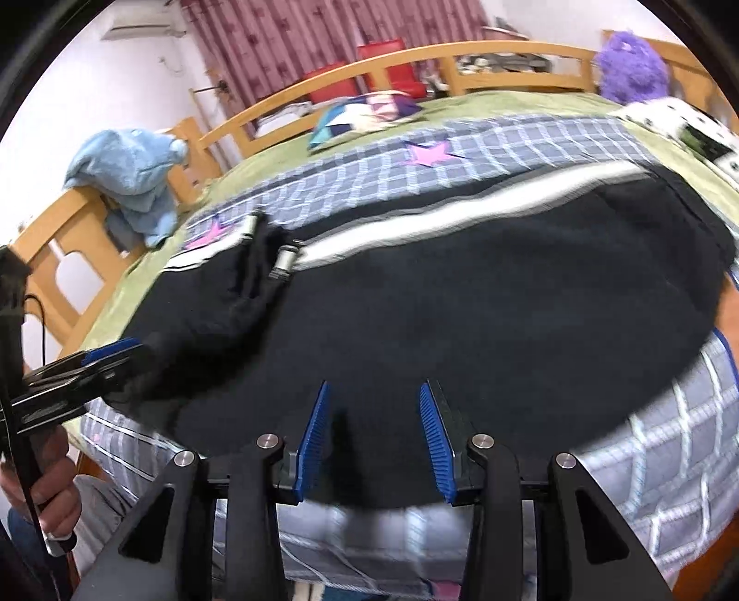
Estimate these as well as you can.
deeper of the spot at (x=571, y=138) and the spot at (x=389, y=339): the spot at (x=571, y=138)
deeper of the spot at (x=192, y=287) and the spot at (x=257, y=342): the spot at (x=192, y=287)
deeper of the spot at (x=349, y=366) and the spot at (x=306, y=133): the spot at (x=306, y=133)
